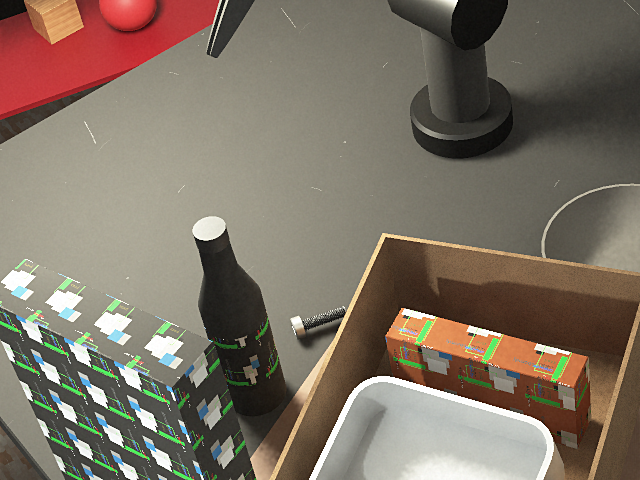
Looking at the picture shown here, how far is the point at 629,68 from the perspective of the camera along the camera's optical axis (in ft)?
5.75

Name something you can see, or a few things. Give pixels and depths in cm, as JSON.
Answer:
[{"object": "box", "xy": [494, 371], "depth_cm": 135.6}, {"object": "bottle", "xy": [237, 323], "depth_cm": 137.8}]

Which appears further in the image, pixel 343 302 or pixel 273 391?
pixel 343 302

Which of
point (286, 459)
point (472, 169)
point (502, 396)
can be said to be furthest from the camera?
point (472, 169)

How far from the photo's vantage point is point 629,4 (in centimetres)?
183.5

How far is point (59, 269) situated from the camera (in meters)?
1.66

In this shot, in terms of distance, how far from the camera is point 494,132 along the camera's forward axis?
65.75 inches

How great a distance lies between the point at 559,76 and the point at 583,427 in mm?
525

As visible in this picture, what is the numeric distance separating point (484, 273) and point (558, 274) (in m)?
0.07

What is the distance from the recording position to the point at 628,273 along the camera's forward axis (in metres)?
1.37

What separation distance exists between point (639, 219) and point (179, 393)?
621 mm

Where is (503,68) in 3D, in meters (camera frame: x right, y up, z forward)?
(0.218, 0.203, 1.787)

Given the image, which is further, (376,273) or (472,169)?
(472,169)

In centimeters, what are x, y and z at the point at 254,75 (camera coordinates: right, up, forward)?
(-8.0, 20.2, 185.1)

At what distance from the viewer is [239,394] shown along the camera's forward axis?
1452mm

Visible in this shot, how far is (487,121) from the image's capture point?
65.81 inches

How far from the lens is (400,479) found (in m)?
1.30

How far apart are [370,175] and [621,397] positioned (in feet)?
1.61
